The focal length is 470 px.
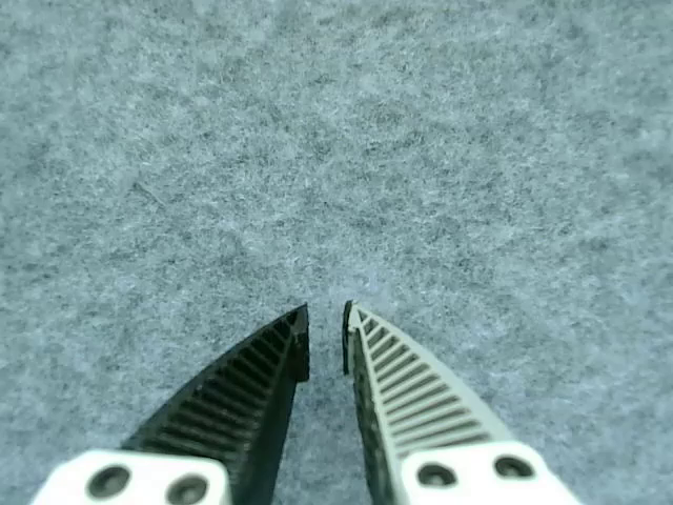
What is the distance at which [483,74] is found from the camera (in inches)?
5.14

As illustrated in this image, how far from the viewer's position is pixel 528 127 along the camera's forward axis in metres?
0.130

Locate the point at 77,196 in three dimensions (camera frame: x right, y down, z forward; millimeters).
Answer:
(-72, -16, 132)

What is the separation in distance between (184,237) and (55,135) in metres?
0.047

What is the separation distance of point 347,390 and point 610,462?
0.071 m

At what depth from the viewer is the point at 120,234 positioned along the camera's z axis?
0.131 metres

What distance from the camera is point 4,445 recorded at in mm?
130

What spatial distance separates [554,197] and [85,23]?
0.139m

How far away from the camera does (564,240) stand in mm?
128

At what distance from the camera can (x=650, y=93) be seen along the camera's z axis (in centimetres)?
12.9

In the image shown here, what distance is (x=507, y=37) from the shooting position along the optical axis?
0.429 feet

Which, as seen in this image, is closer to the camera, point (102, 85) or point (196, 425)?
point (196, 425)

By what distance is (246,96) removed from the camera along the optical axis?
0.132 metres

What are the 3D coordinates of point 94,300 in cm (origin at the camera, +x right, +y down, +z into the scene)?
(-6.6, 1.3, 13.1)

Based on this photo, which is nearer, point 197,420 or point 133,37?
point 197,420

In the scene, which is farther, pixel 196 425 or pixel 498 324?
pixel 498 324

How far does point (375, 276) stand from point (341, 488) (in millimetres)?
57

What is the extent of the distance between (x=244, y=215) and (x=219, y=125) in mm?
26

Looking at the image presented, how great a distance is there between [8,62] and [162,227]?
6.6 centimetres

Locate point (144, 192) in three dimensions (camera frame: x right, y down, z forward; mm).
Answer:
(-53, -17, 132)

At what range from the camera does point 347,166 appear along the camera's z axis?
0.131 metres
